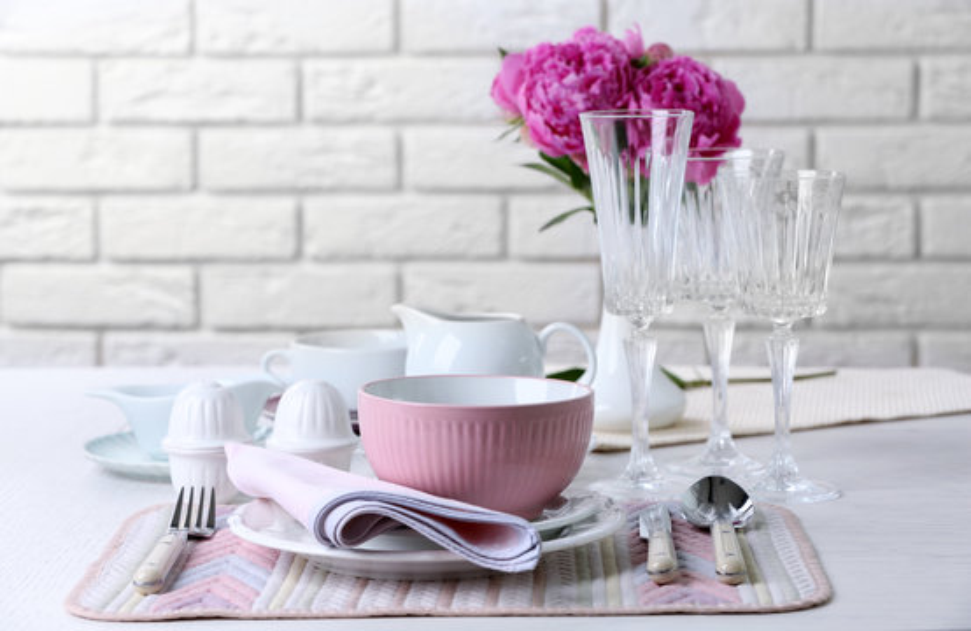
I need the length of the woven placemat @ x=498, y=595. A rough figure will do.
418 millimeters
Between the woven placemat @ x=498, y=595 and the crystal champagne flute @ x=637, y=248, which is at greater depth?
The crystal champagne flute
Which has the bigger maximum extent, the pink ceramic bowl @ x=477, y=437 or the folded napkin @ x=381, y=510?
The folded napkin
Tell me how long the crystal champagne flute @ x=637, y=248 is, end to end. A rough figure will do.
268 millimeters
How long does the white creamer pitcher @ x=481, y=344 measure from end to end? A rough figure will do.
147 millimeters
